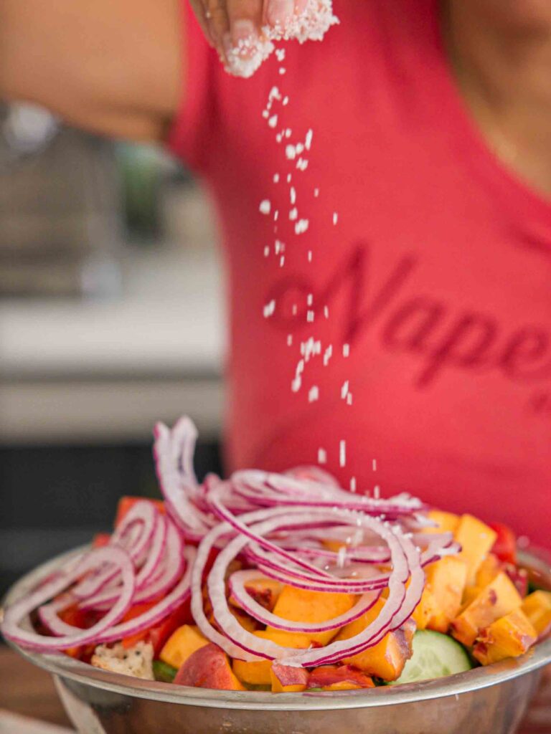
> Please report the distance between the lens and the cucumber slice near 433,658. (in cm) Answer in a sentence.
The cucumber slice near 433,658 sits 56 cm from the camera.
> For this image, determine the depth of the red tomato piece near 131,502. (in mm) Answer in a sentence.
The red tomato piece near 131,502 has a depth from the camera of 646 mm.
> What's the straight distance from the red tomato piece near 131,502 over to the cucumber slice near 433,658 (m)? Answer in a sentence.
The actual distance between the red tomato piece near 131,502 and the cucumber slice near 433,658 is close to 0.16 m.
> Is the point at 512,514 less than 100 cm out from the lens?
Yep
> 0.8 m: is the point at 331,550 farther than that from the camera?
Nope
